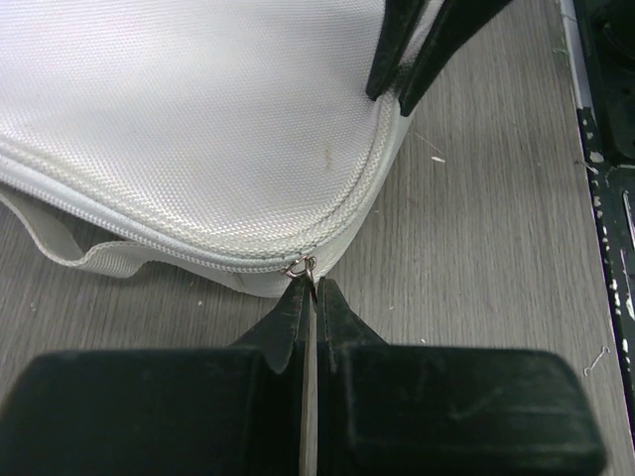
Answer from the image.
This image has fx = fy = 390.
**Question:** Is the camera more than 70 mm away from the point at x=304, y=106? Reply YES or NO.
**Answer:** YES

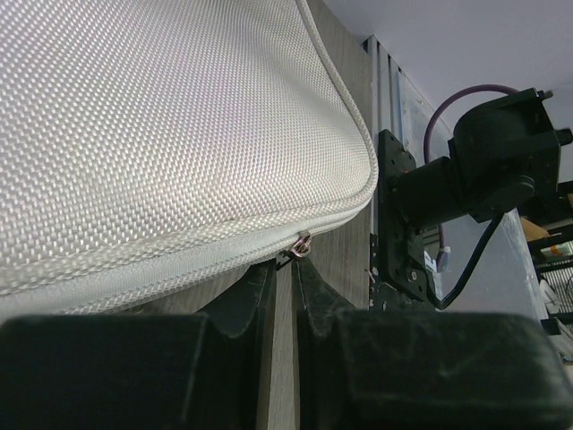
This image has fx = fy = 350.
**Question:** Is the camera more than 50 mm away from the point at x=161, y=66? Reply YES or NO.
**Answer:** YES

